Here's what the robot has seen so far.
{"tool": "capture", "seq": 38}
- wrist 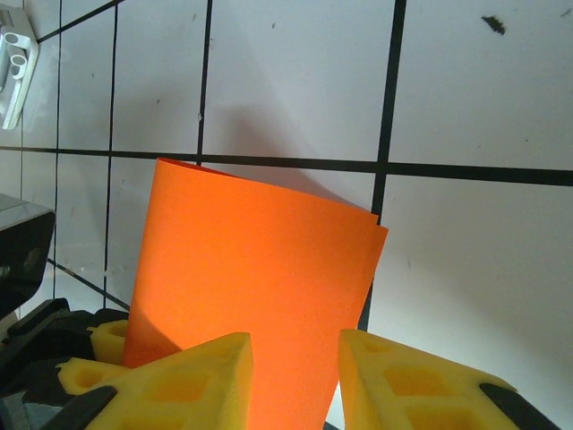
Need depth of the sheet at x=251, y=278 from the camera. 129 mm
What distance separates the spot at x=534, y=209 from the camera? 93 mm
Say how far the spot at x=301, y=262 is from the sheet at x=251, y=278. 19 mm
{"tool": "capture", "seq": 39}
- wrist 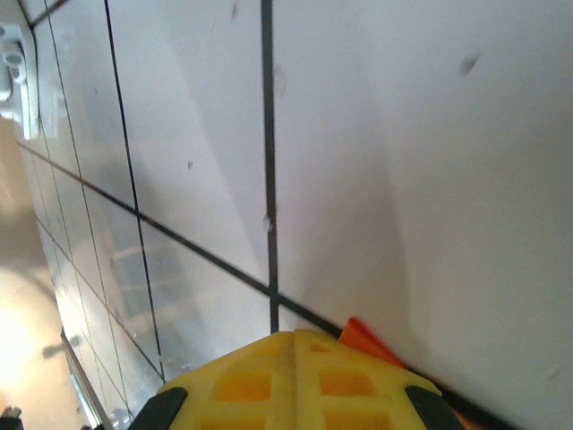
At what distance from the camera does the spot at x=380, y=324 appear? 73 mm
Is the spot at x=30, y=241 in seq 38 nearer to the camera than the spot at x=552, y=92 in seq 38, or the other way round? The spot at x=552, y=92 in seq 38
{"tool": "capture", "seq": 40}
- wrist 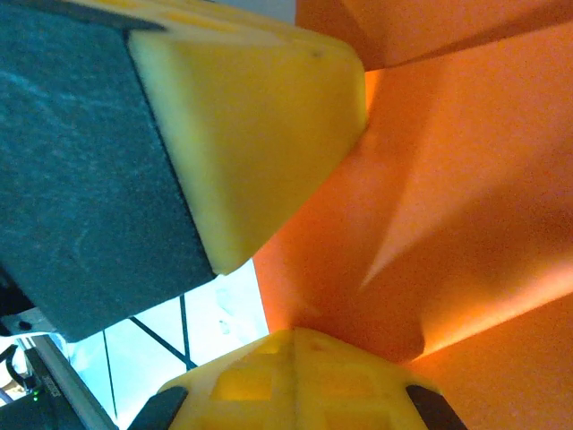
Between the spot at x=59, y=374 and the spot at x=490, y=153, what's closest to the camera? The spot at x=490, y=153
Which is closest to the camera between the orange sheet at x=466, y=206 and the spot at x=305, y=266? The orange sheet at x=466, y=206
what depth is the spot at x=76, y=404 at 318 mm
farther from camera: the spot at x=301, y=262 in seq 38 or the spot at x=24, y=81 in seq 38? The spot at x=24, y=81 in seq 38
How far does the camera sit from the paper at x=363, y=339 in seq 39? 77 mm
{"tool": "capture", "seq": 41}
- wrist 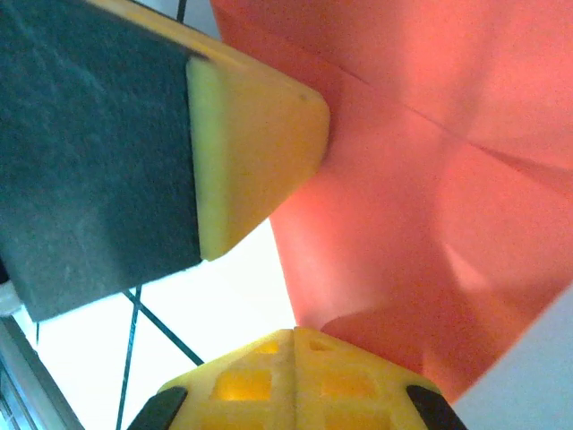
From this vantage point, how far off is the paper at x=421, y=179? 72 mm
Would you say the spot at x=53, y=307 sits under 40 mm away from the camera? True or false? False
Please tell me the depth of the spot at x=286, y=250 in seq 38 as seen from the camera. 126 mm
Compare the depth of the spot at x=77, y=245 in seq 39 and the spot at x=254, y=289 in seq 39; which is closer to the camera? The spot at x=254, y=289 in seq 39
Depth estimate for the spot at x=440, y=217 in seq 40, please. 64 mm
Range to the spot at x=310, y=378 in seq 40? 66 mm
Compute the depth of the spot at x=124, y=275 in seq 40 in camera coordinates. 53 mm
